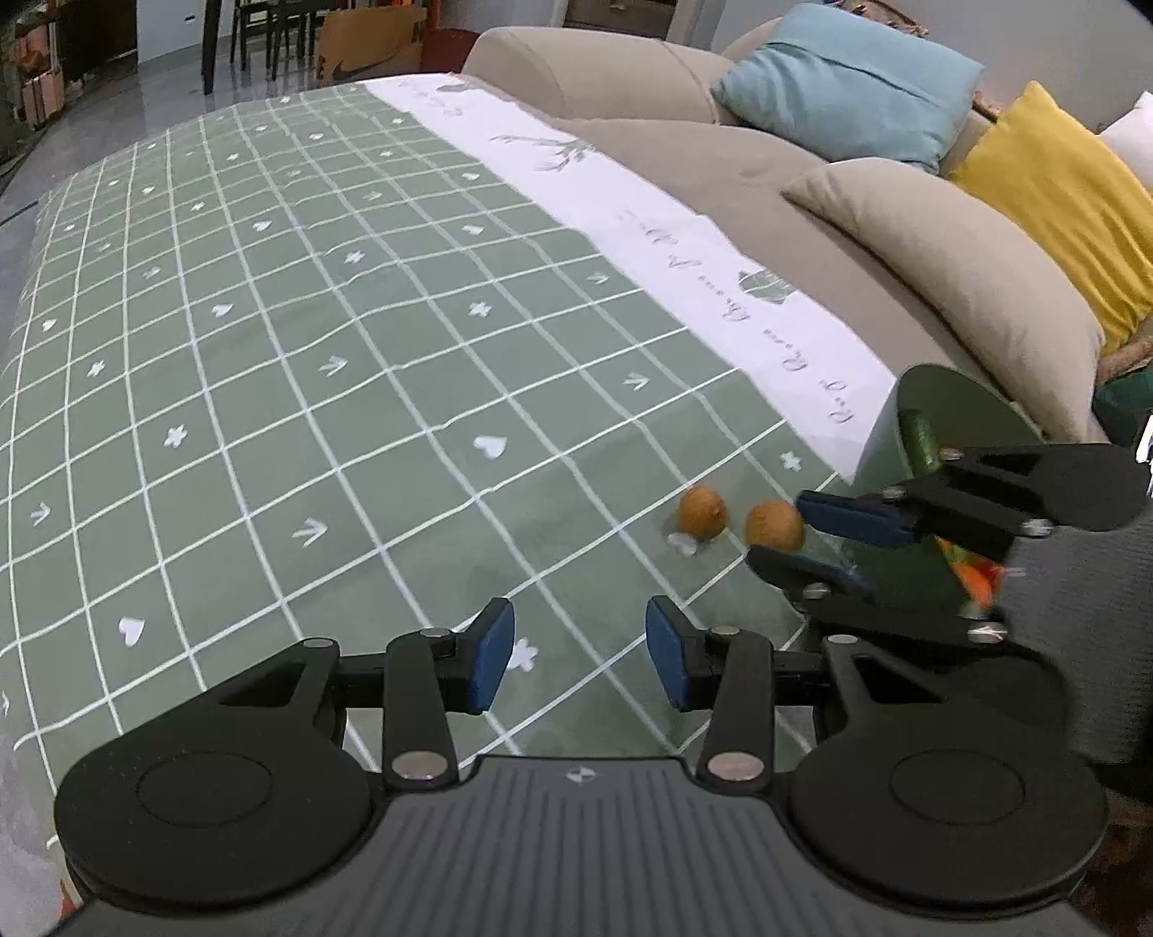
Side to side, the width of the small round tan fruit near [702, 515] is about 2.5 cm.
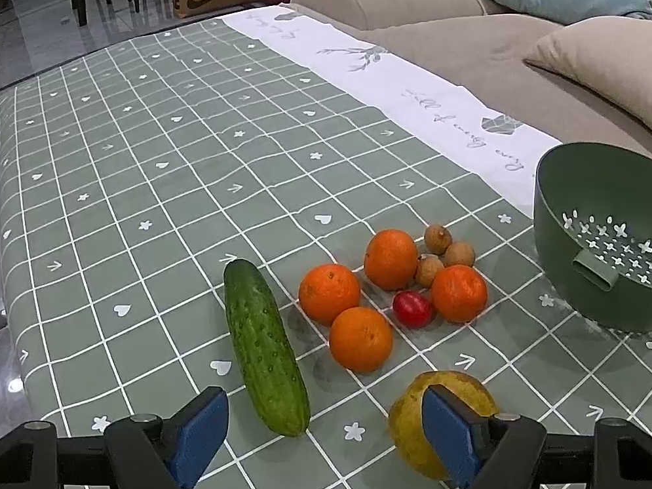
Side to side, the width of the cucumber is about 3.6 cm.
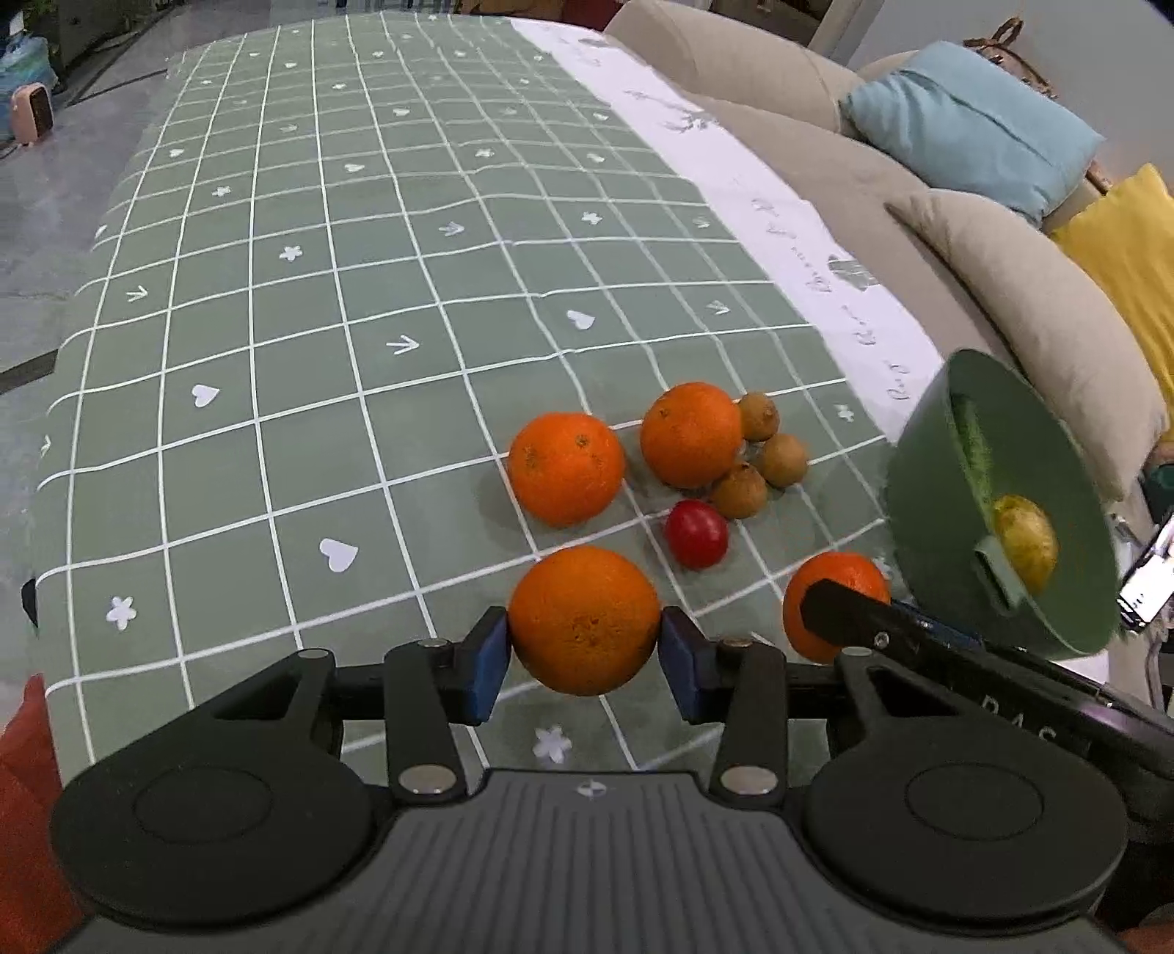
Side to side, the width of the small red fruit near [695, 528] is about 2.7 cm.
